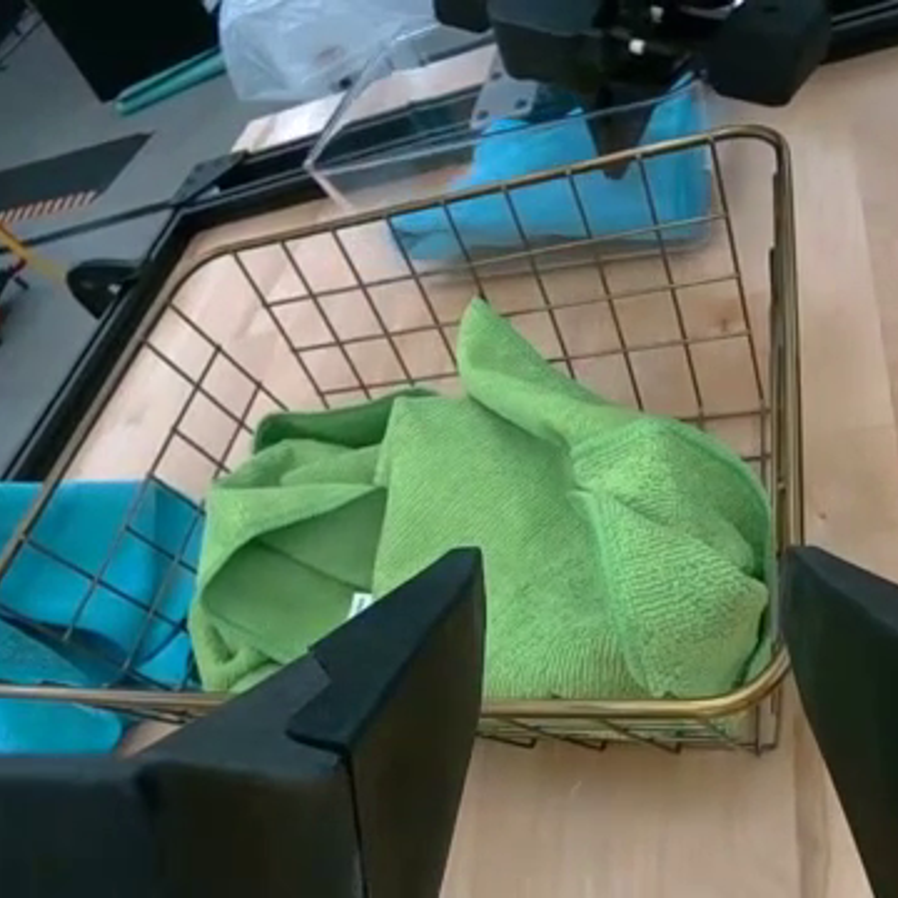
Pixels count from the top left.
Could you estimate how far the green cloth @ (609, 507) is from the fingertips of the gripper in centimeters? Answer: 14.1
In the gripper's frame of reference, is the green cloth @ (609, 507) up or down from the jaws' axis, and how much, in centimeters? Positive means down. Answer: 4.5
